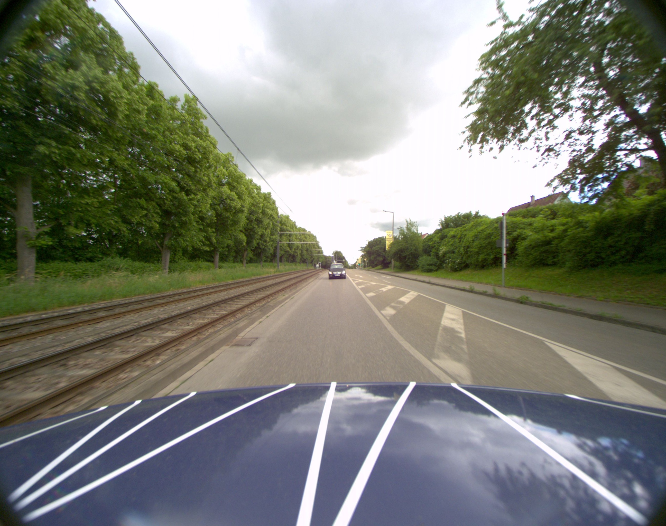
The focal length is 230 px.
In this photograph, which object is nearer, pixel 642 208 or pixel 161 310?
pixel 161 310

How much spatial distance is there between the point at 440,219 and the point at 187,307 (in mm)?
28878

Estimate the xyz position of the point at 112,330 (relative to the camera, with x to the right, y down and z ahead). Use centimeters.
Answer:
(-601, 176, 635)

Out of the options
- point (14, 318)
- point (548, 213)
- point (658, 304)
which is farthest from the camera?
point (548, 213)

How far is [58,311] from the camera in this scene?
26.5 feet

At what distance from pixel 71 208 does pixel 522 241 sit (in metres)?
26.9

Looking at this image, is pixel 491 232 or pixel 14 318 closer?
pixel 14 318

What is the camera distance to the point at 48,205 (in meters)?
11.4

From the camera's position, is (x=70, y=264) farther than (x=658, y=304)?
Yes

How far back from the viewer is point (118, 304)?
32.8 ft

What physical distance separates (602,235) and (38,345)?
20.7 m

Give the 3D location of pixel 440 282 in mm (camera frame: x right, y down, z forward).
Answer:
(8441, 1357, 18646)

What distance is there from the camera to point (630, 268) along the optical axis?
1044cm

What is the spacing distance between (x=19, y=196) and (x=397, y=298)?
17.1 m

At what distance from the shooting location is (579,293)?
394 inches

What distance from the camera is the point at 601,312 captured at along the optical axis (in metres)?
7.49

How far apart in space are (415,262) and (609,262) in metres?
23.7

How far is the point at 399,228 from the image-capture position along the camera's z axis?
35302 mm

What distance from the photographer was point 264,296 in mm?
13348

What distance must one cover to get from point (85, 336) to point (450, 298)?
12913mm

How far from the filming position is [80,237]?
42.7ft

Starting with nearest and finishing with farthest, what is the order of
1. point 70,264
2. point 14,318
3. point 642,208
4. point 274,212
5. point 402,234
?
1. point 14,318
2. point 642,208
3. point 70,264
4. point 402,234
5. point 274,212

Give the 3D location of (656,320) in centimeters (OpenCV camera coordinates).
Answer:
(877, 150, 637)
